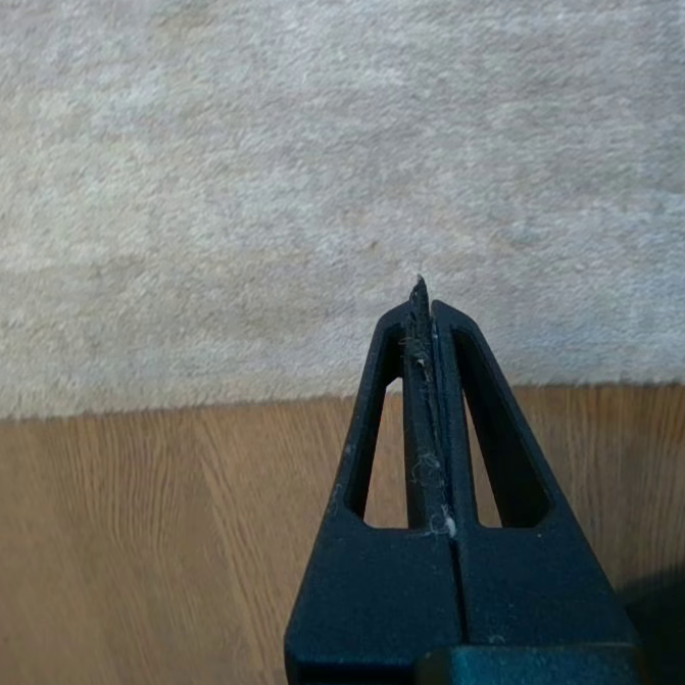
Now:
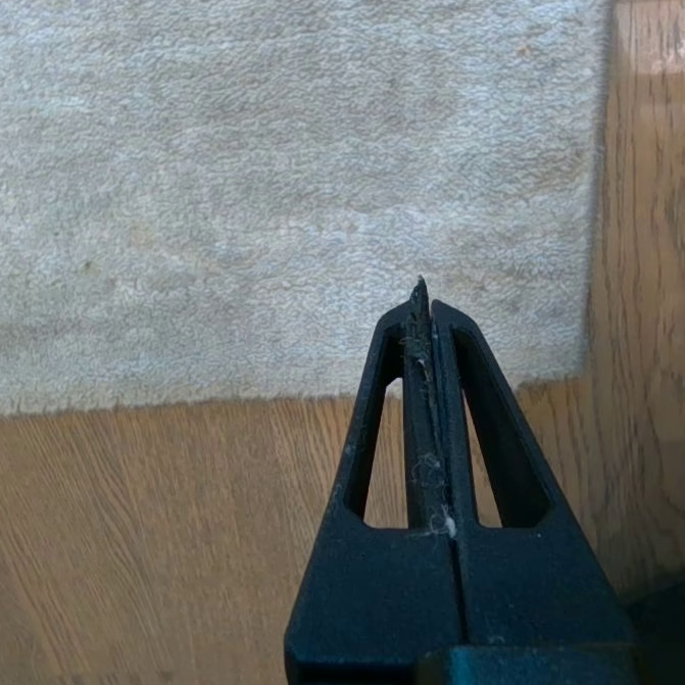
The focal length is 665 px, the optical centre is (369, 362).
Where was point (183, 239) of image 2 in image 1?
[480, 218]
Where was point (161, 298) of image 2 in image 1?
[446, 280]
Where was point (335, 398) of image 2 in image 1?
[602, 384]
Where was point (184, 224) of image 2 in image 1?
[484, 203]
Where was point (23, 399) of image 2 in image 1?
[280, 384]
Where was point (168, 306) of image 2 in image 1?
[453, 288]
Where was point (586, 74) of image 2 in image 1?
out of view
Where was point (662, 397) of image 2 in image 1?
out of view
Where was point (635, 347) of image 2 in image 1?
out of view
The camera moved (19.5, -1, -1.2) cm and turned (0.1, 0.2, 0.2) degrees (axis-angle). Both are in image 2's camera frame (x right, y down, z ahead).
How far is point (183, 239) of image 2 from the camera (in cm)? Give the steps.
Same point in image 1: (480, 218)
Lens distortion: small
Corrected for the turn = (480, 218) rotated by (-0.1, -0.2, -0.2) degrees = (477, 219)
Shift in x = 477 − 183 = 294 px
Pixels from centre = 477 − 369 = 108 px
Depth = (focal length × move right − pixels from centre × move ahead) / shift = (665 × 19.5 − 108 × (-1.2)) / 294 = (12967.5 − (-129.6)) / 294 = 13097.1 / 294 = 44.5 cm
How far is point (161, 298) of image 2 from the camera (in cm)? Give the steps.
Same point in image 1: (446, 280)
Lens distortion: small
Corrected for the turn = (446, 280) rotated by (-0.1, -0.2, -0.2) degrees = (443, 281)
Shift in x = 443 − 161 = 282 px
Pixels from centre = 443 − 369 = 74 px
Depth = (focal length × move right − pixels from centre × move ahead) / shift = (665 × 19.5 − 74 × (-1.2)) / 282 = (12967.5 − (-88.8)) / 282 = 13056.3 / 282 = 46.3 cm
